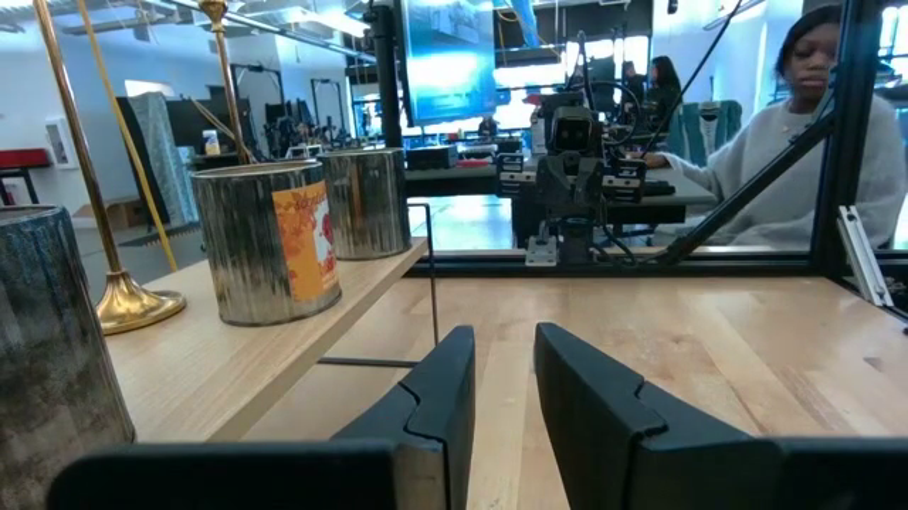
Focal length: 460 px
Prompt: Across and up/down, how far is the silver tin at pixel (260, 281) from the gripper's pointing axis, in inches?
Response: Left: 4.8 in, down: 1.8 in.

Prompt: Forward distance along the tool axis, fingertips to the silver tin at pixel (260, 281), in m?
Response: 0.144 m.

